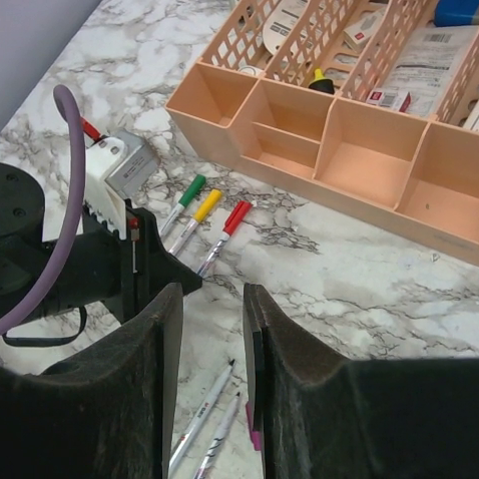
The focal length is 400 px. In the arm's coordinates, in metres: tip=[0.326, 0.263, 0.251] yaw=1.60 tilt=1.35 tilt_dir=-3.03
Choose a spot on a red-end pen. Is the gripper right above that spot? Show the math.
Red-end pen: pixel (242, 209)
Where the gripper would land: (303, 373)
Gap right in the image ≈ -0.049 m
Gap up in the image ≈ 0.168 m
Image right, in the arm's axes = (cos(yaw), sin(yaw)) = (cos(1.60), sin(1.60)) = (-0.029, 1.000)
Image up, in the arm's axes = (-sin(yaw), cos(yaw)) = (-1.000, -0.029)
Move = gap right × image right + gap up × image up = -0.049 × (-0.029, 1.000) + 0.168 × (-1.000, -0.029) = (-0.167, -0.054) m
Goal = tip + move = (0.326, 0.263) + (-0.167, -0.054) = (0.159, 0.209) m
Length of the move = √((-0.167)² + (-0.054)²) = 0.176 m
Lined up (within 0.02 m)? 0.176 ≥ 0.02, so no
